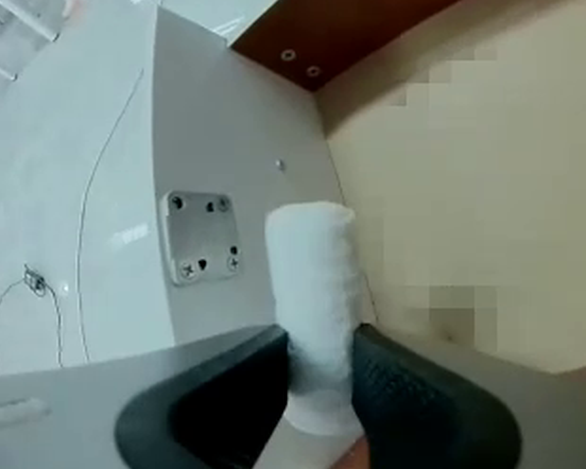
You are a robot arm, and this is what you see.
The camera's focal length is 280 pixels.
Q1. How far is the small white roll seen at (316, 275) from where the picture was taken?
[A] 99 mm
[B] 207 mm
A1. A

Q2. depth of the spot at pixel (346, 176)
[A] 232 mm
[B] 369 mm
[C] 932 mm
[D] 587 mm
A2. A

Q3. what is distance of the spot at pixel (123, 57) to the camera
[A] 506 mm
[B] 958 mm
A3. B

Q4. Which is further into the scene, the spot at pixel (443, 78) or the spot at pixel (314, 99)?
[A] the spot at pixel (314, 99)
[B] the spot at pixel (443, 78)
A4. A

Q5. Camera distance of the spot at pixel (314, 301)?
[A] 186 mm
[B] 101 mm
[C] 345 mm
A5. B

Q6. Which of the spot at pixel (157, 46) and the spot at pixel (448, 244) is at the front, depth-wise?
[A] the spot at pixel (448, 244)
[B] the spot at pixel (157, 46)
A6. B

